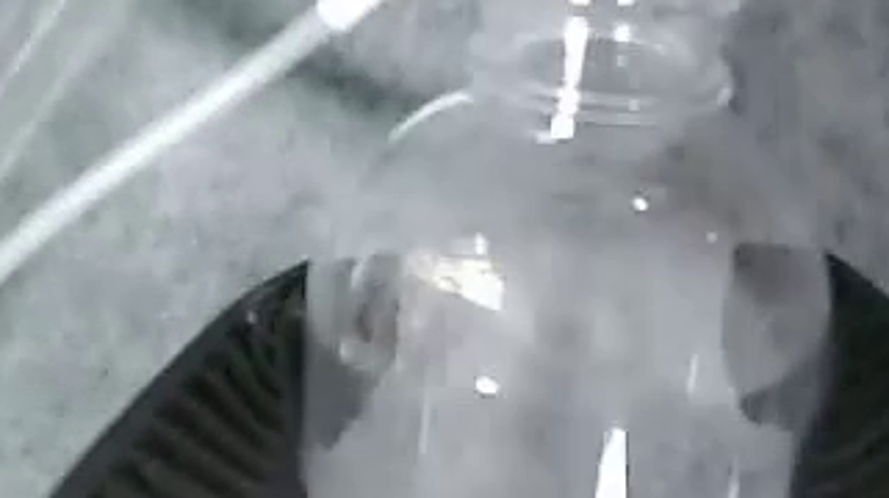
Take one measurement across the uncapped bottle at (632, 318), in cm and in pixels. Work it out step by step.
Real span ≈ 4.8 cm
Edges: (308, 318), (826, 318)
Span in the image = 826 - 308 = 518 px
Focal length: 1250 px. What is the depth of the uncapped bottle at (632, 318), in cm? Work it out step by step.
Depth = focal length × real span / span in the image = 1250 × 4.8 / 518 = 11.6 cm
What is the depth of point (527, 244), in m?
0.109
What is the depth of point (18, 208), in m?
0.136
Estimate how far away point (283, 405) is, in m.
0.109
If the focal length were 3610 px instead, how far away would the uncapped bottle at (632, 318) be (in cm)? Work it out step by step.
Depth = focal length × real span / span in the image = 3610 × 4.8 / 518 = 33.5 cm
